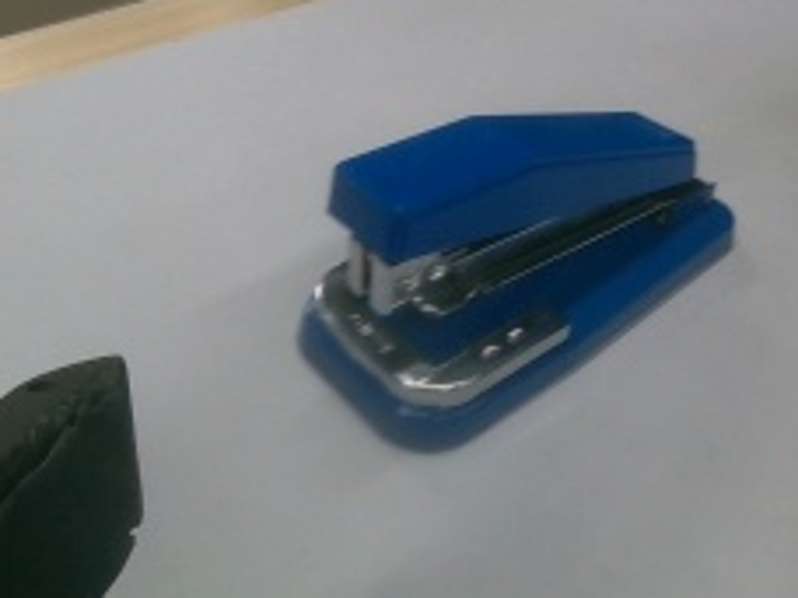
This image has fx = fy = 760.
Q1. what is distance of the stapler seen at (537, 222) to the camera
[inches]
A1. 7.1 inches or so.

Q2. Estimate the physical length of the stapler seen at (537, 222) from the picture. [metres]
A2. About 0.115 metres.

